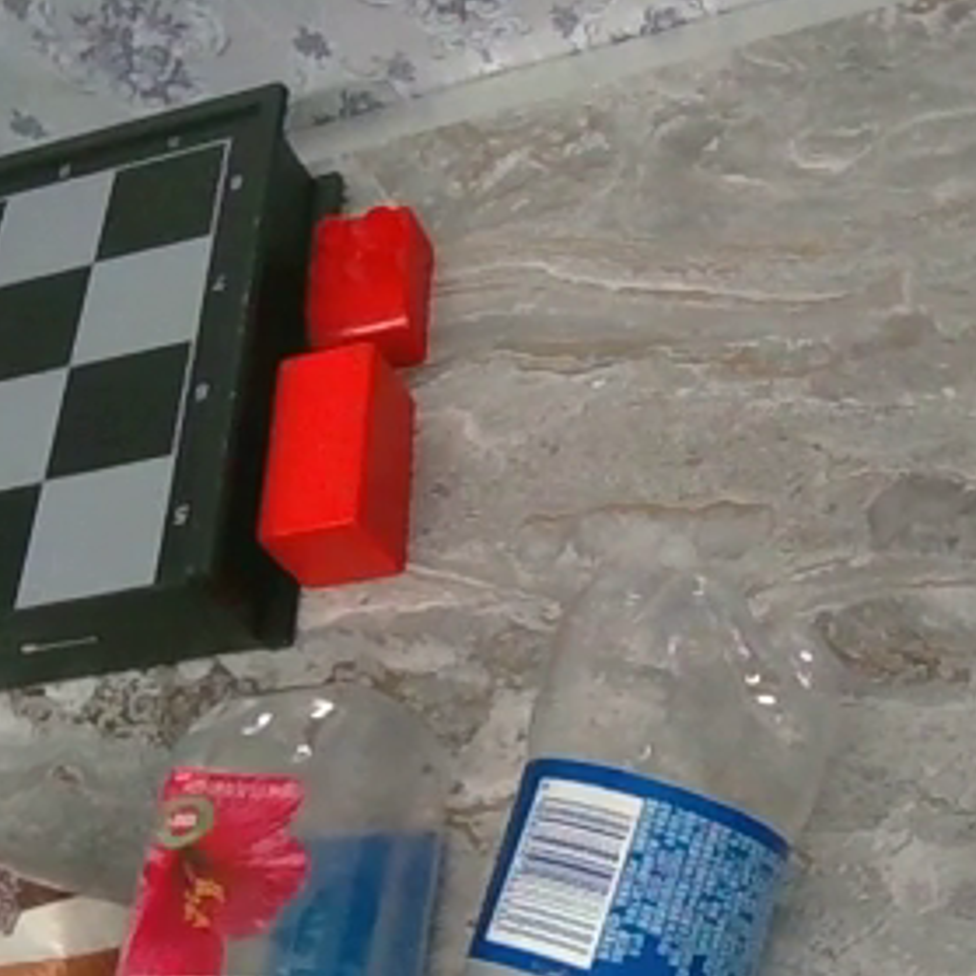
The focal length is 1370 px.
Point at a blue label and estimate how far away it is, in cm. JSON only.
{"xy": [627, 904], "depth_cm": 25.3}
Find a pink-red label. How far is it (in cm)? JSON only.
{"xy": [229, 858], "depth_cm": 28.4}
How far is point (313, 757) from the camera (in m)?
0.296
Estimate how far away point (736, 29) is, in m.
0.458
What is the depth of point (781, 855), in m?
0.273
